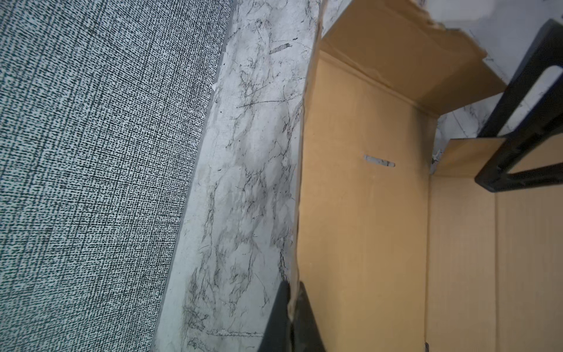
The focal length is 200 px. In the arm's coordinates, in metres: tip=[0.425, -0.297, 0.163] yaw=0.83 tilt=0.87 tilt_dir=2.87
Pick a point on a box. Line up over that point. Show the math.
Box: pixel (429, 259)
Spot straight below the gripper: (316, 281)
Error right in the image ≈ 0.074 m
Error up in the image ≈ 0.007 m
Image right, in the arm's axes = (cos(yaw), sin(yaw)) = (cos(0.83), sin(0.83)) = (0.675, 0.738)
Image up, in the arm's axes = (-sin(yaw), cos(yaw)) = (-0.738, 0.675)
Move = error right × image right + error up × image up = 0.074 × (0.675, 0.738) + 0.007 × (-0.738, 0.675) = (0.045, 0.059) m
New position = tip + move = (0.425, -0.297) + (0.045, 0.059) = (0.470, -0.238) m
Length of the move = √(0.045² + 0.059²) = 0.074 m
Lined up before the move (within 0.02 m)? 0.074 ≥ 0.02, so no
